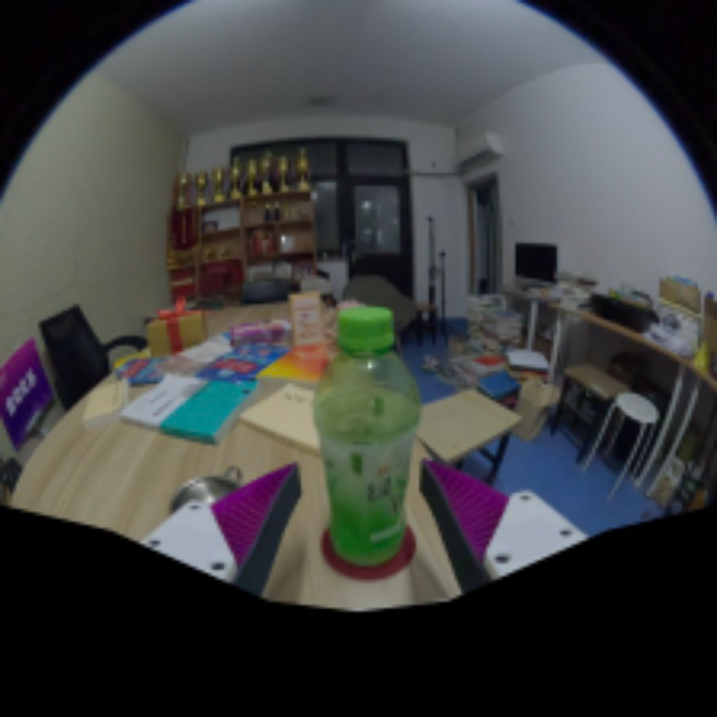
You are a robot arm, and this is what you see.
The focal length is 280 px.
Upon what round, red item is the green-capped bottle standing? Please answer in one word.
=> Coaster
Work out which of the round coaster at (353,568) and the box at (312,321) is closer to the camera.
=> The round coaster.
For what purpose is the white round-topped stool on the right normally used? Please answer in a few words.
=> For sitting on
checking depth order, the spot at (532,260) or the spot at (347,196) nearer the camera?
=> The spot at (532,260).
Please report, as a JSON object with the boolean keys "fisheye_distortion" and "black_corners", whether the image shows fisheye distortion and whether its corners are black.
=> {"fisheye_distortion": true, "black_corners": true}
